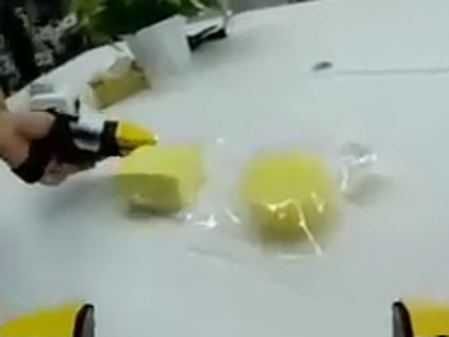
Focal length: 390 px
The square yellow silicone block located at (157, 179) doesn't move. Which way, right or left, does the round yellow silicone block located at (289, 192) need to travel in the image to reach it? -> left
Hey, quick question: would the square yellow silicone block located at (157, 179) be narrow enough for the gripper if the fingers open to 3 inches? Reply YES or NO. -> NO.
